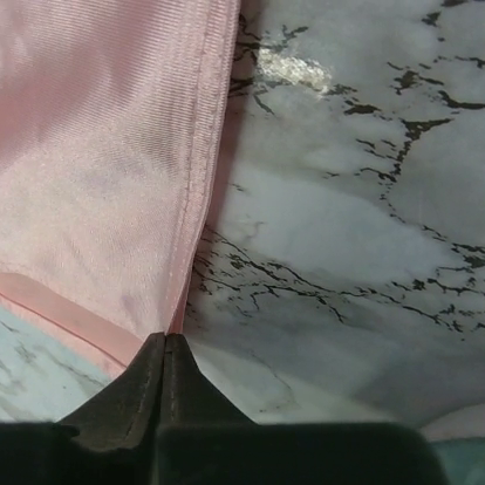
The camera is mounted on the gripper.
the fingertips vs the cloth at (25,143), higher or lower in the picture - lower
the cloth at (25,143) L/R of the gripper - left
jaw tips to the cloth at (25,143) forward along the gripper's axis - 4.1 cm
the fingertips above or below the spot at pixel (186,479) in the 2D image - above
